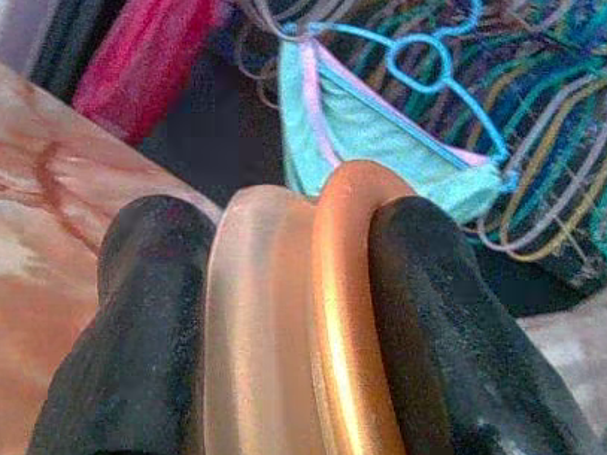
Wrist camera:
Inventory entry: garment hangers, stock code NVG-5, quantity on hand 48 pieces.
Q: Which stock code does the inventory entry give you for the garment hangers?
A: Stock code NVG-5
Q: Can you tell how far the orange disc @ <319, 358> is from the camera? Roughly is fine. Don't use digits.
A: Three inches.
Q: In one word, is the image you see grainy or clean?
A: Grainy
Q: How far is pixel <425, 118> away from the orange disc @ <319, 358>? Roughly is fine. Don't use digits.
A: Twenty-two inches.
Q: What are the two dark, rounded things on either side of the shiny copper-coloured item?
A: They are the fingers of your gripper.
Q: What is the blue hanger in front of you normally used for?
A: It is normally used for hanging up clothes.
